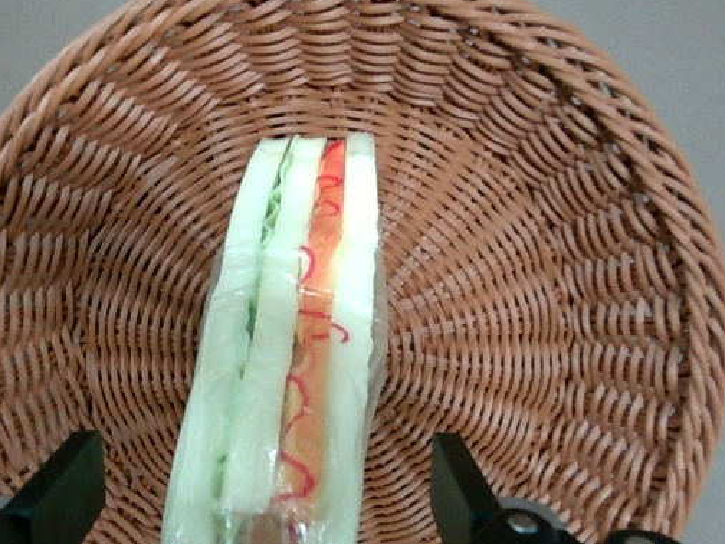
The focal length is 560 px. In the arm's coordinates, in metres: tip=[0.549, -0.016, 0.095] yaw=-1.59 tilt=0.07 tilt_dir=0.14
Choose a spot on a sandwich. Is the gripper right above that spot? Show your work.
Sandwich: pixel (282, 369)
Spot straight below the gripper: (271, 440)
Offset right in the image ≈ 0.005 m
Offset up in the image ≈ 0.024 m
Image right, in the arm's axes = (cos(yaw), sin(yaw)) = (cos(-1.59), sin(-1.59)) = (-0.019, -1.000)
Image up, in the arm's axes = (-sin(yaw), cos(yaw)) = (1.000, -0.019)
Move = offset right × image right + offset up × image up = 0.005 × (-0.019, -1.000) + 0.024 × (1.000, -0.019) = (0.024, -0.005) m
New position = tip + move = (0.549, -0.016) + (0.024, -0.005) = (0.573, -0.021) m
Length of the move = √(0.024² + (-0.005)²) = 0.025 m
Lined up (within 0.02 m)? 0.025 ≥ 0.02, so no
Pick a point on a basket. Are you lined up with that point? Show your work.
Basket: pixel (538, 170)
Spot straight below the gripper: (271, 440)
Offset right in the image ≈ 0.104 m
Offset up in the image ≈ 0.082 m
Image right, in the arm's axes = (cos(yaw), sin(yaw)) = (cos(-1.59), sin(-1.59)) = (-0.019, -1.000)
Image up, in the arm's axes = (-sin(yaw), cos(yaw)) = (1.000, -0.019)
Move = offset right × image right + offset up × image up = 0.104 × (-0.019, -1.000) + 0.082 × (1.000, -0.019) = (0.080, -0.106) m
New position = tip + move = (0.549, -0.016) + (0.080, -0.106) = (0.629, -0.122) m
Length of the move = √(0.080² + (-0.106)²) = 0.133 m
Lined up (within 0.02 m)? 0.133 ≥ 0.02, so no
